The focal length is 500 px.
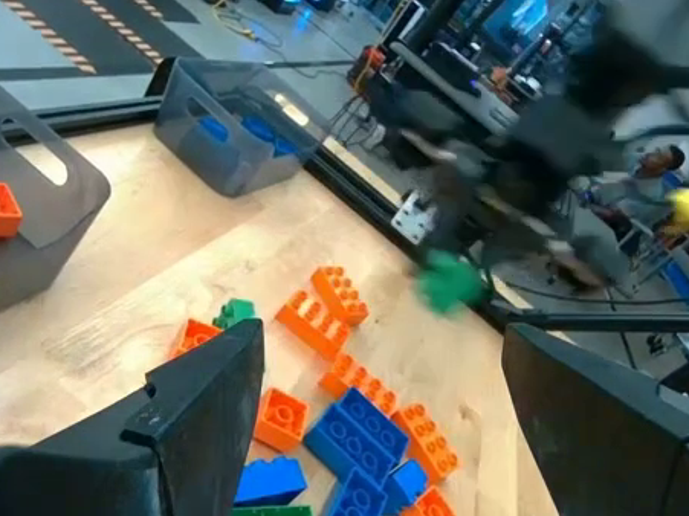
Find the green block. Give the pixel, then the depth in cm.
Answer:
(452, 281), 32.3 cm

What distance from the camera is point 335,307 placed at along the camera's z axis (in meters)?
0.49

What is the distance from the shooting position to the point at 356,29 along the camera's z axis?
16.477 ft

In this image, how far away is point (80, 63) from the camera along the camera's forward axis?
2.15 metres

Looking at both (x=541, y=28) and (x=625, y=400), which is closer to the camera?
(x=625, y=400)

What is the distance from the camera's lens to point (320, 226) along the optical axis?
617 millimetres

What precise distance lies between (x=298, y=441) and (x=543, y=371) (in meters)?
0.28

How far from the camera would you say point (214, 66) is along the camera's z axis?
0.58 m

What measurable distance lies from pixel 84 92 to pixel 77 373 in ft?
6.84

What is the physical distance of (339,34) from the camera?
16.336ft

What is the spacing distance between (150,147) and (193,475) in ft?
1.68

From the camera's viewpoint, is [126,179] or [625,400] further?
[126,179]

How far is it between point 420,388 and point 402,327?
0.266ft

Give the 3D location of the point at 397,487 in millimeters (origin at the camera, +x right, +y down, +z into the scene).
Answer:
(38, 163, 349)

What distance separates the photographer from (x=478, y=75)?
3.900ft

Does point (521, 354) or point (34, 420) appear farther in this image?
point (34, 420)

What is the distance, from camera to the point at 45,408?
0.27 meters

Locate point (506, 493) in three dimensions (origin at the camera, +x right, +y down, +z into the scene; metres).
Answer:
(0.152, 0.222, 0.463)
